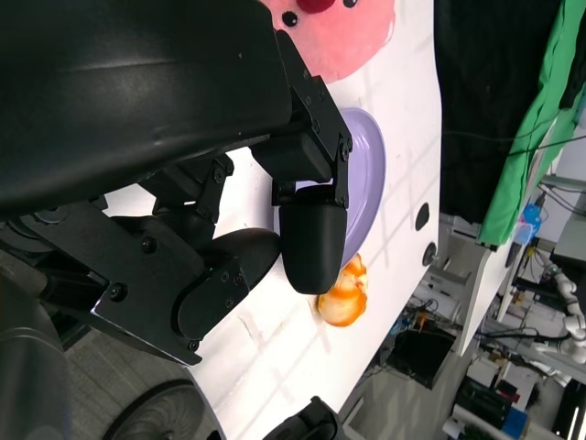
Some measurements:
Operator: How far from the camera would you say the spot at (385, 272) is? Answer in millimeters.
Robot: 668 millimeters
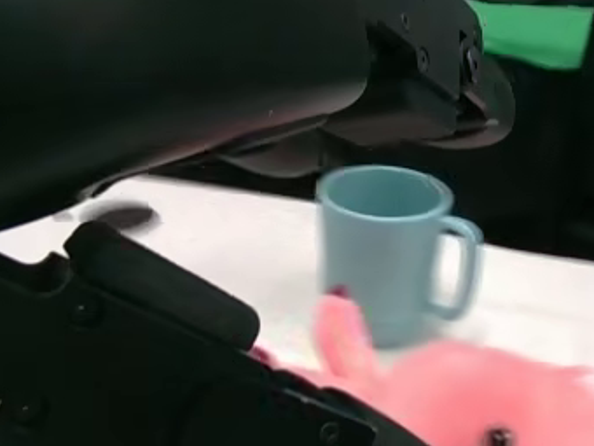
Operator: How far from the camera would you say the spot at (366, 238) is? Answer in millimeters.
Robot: 413 millimeters
